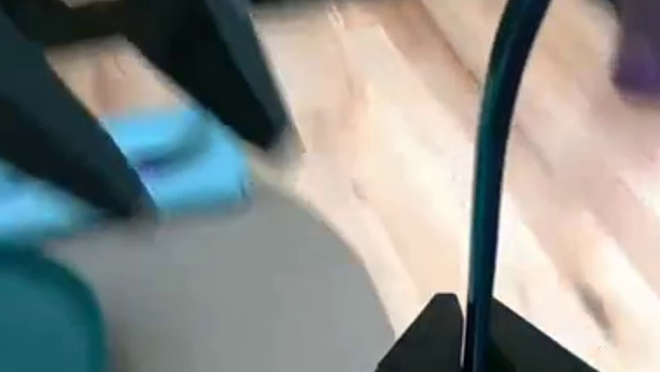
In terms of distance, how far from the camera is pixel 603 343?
0.961 ft

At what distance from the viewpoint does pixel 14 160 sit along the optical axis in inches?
4.61

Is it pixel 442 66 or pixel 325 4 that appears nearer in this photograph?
pixel 442 66

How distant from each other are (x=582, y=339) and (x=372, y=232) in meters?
0.15

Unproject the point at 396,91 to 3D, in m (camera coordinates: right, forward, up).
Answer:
(0.058, 0.481, 0.080)

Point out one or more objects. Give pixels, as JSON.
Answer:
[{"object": "thin green handle", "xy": [490, 179]}]

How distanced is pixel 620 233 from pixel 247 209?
252 millimetres

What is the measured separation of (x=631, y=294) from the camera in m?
0.31

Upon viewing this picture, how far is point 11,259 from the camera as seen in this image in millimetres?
351

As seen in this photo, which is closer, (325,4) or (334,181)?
(334,181)

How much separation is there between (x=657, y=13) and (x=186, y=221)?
1.209 ft

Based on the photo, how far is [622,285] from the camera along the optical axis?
0.32 m

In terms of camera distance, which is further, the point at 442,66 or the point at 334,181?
the point at 442,66

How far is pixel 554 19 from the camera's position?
54.5 cm

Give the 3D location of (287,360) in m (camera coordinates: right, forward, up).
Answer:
(-0.023, 0.310, -0.096)

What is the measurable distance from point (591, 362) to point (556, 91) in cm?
25.4

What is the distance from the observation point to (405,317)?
32.1 cm

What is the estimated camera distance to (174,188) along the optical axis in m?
0.40
